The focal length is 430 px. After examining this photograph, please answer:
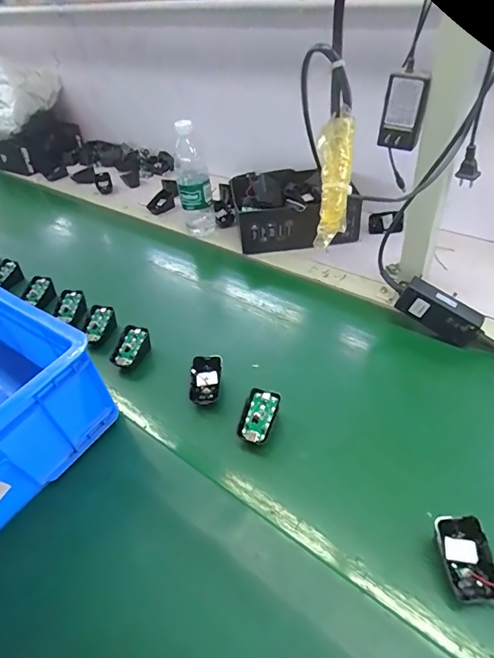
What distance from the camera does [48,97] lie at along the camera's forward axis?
4.847 feet

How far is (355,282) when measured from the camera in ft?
2.51

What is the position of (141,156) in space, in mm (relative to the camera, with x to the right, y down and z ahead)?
(-315, -516, 1283)

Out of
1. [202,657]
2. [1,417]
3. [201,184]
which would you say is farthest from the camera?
[201,184]

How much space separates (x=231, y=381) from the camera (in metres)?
0.65

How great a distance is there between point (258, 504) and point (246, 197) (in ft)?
1.95

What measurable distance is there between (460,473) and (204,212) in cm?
72.3

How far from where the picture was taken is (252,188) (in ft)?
2.95

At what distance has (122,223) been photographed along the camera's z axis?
130.2cm

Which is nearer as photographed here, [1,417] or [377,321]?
[1,417]

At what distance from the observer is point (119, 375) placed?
2.184 feet

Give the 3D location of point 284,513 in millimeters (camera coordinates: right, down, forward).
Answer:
(42, 206, 477)

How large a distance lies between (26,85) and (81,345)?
4.303 ft

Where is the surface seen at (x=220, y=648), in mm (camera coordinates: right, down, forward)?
(-24, 292, 391)

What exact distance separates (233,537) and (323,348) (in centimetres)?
33.9

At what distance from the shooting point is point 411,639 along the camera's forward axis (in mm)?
380

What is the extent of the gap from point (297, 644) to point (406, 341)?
461 millimetres

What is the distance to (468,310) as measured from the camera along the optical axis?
2.016 ft

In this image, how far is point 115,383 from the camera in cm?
66.0

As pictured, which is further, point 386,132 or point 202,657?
point 386,132

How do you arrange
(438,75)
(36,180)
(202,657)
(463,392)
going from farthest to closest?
(36,180), (463,392), (438,75), (202,657)

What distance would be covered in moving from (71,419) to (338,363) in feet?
1.34

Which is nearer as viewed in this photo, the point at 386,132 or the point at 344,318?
the point at 386,132
